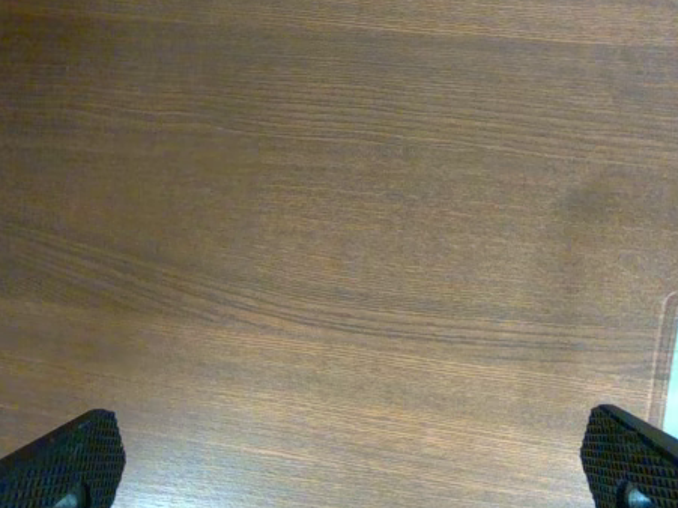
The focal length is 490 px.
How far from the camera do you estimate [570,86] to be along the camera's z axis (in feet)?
1.340

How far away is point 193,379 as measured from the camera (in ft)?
1.385

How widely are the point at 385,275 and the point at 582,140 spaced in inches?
7.86

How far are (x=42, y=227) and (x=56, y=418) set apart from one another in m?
0.175

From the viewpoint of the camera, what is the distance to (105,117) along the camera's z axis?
0.472m

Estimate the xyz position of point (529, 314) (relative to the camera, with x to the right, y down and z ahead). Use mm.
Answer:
(154, 49, 387)

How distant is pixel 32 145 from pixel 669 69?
1.906 ft

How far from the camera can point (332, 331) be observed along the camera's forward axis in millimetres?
409

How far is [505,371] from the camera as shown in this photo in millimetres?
383

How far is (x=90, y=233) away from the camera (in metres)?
0.457

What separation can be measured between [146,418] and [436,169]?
1.080 feet

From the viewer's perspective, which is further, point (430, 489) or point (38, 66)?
point (38, 66)

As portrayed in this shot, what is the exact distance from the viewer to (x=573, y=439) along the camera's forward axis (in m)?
0.368

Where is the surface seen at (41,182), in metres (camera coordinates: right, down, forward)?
(-0.282, -0.068, 0.472)

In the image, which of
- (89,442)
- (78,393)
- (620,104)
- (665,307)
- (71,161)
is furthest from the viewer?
(71,161)

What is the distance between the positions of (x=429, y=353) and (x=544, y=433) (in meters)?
0.108

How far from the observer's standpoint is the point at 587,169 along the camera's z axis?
1.301 feet

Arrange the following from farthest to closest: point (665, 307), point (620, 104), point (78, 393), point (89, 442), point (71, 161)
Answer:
point (71, 161) > point (78, 393) > point (620, 104) > point (665, 307) > point (89, 442)

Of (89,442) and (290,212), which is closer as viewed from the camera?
(89,442)

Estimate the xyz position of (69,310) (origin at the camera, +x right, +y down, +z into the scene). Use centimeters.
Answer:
(-24.3, 5.1, 44.9)

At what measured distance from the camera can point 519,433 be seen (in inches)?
14.77

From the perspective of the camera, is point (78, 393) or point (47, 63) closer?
point (78, 393)

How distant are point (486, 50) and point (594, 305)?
23.6 cm
